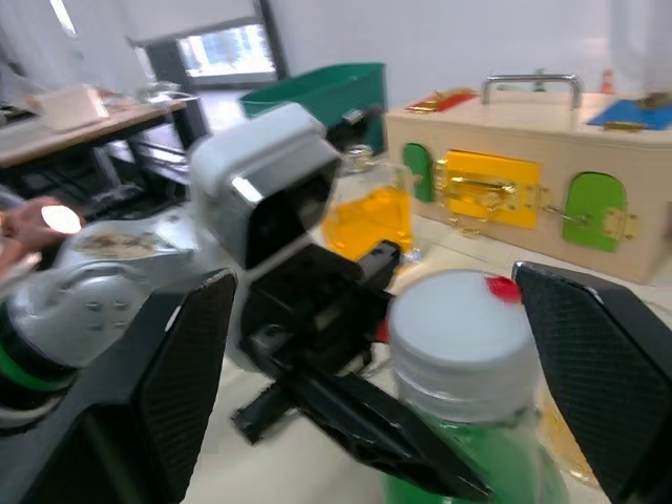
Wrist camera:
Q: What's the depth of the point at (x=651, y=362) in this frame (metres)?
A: Roughly 0.061 metres.
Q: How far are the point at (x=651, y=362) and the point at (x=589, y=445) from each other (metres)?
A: Looks like 0.023 metres.
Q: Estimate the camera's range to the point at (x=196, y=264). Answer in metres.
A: 0.201 metres or so.
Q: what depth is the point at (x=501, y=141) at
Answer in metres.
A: About 0.408 metres from the camera.
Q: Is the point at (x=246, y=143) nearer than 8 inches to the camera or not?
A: yes
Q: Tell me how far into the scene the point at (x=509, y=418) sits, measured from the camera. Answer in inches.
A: 4.3 inches or so.
